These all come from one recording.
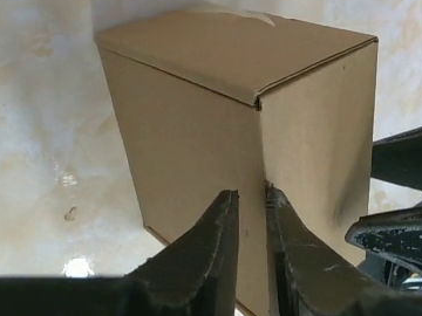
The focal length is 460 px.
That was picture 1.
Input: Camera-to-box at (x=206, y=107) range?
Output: 0.149 metres.
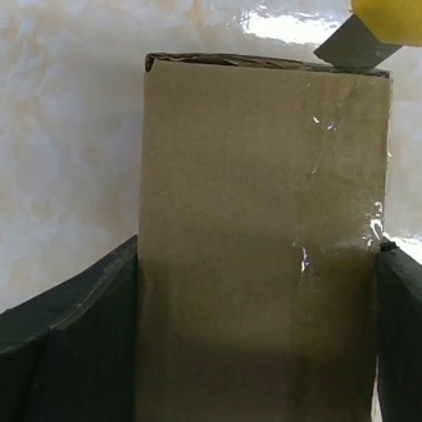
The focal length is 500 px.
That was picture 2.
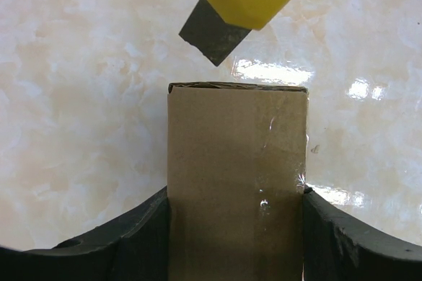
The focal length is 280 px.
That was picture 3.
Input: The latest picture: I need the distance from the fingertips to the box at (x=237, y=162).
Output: 0.033 metres.
